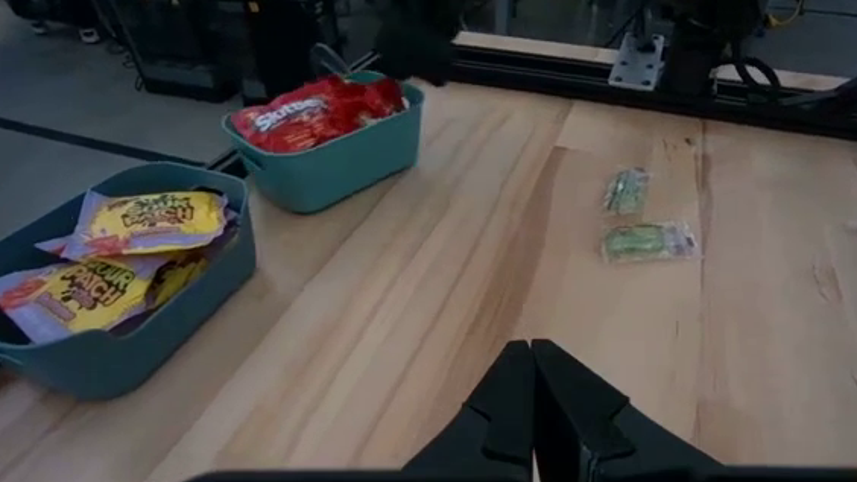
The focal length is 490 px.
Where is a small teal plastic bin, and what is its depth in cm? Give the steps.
Location: (307, 180)
Opposite edges: (247, 168), (417, 136)
Span in pixels = sqrt((417 - 247)**2 + (168 - 136)**2) = 173 px
True span ~ 13.9 cm
Depth = focal length * true span / span in pixels = 490 * 13.9 / 173 = 39.4 cm
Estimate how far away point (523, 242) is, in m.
0.374
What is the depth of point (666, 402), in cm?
27.2
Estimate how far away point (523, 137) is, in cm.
49.6
